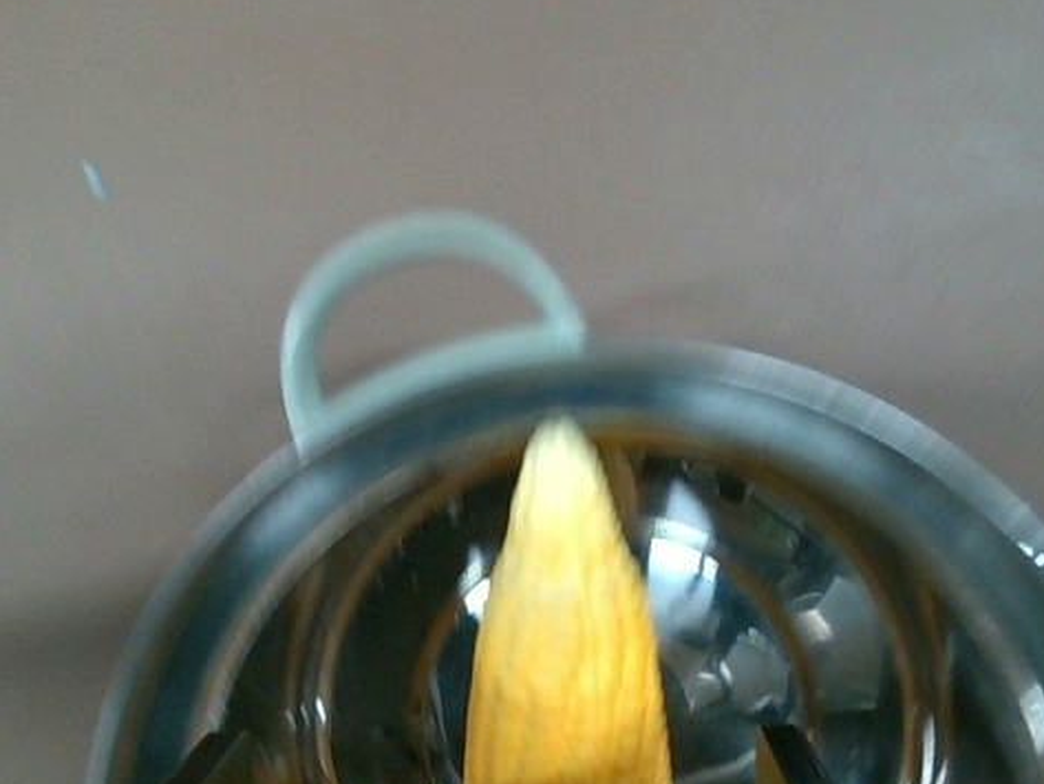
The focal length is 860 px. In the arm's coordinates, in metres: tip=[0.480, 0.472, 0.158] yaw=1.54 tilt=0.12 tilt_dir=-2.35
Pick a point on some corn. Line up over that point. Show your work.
Corn: at (566, 714)
Spot straight below the gripper: (520, 710)
Error right in the image ≈ 0.010 m
Error up in the image ≈ -0.001 m
Image right, in the arm's axes = (cos(yaw), sin(yaw)) = (cos(1.54), sin(1.54)) = (0.031, 1.000)
Image up, in the arm's axes = (-sin(yaw), cos(yaw)) = (-1.000, 0.031)
Move = error right * image right + error up * image up = 0.010 * (0.031, 1.000) + (-0.001) * (-1.000, 0.031) = (0.001, 0.010) m
Goal = tip + move = (0.480, 0.472) + (0.001, 0.010) = (0.481, 0.482) m
Length of the move = sqrt(0.001^2 + 0.010^2) = 0.010 m
Lined up before the move (within 0.02 m)? 0.010 < 0.02, so yes
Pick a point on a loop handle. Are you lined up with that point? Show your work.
Loop handle: at (424, 277)
Spot straight below the gripper: (520, 710)
Error right in the image ≈ -0.052 m
Error up in the image ≈ 0.110 m
Image right, in the arm's axes = (cos(yaw), sin(yaw)) = (cos(1.54), sin(1.54)) = (0.031, 1.000)
Image up, in the arm's axes = (-sin(yaw), cos(yaw)) = (-1.000, 0.031)
Move = error right * image right + error up * image up = -0.052 * (0.031, 1.000) + 0.110 * (-1.000, 0.031) = (-0.112, -0.049) m
Goal = tip + move = (0.480, 0.472) + (-0.112, -0.049) = (0.368, 0.423) m
Length of the move = sqrt((-0.112)^2 + (-0.049)^2) = 0.122 m
Lined up (within 0.02 m)? 0.122 >= 0.02, so no
